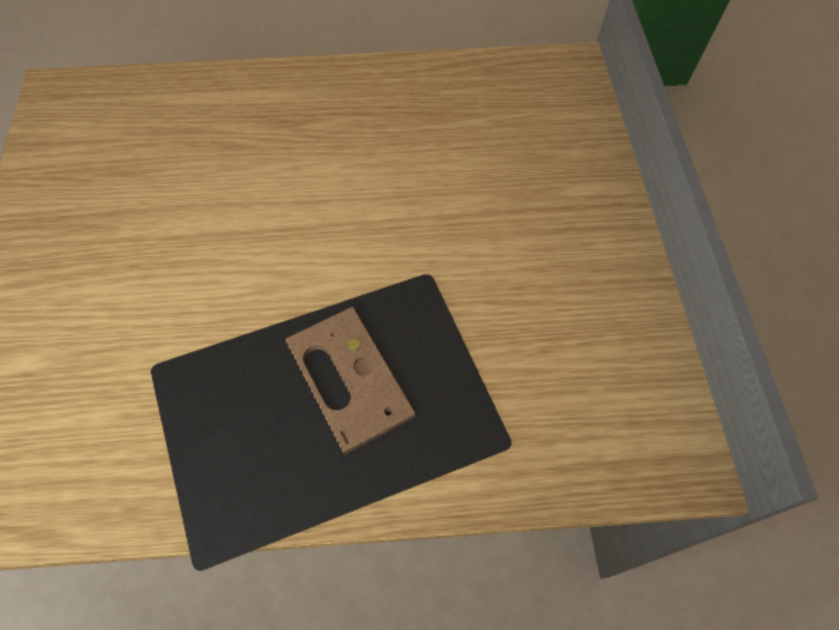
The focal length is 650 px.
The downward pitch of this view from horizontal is 63 degrees.
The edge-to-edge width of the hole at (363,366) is 3cm.
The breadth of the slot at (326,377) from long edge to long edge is 4cm.
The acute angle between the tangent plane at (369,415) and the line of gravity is 90 degrees.
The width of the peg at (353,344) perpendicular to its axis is 2cm.
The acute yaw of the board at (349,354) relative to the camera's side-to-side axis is 60 degrees.
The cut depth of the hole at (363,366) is 1cm.
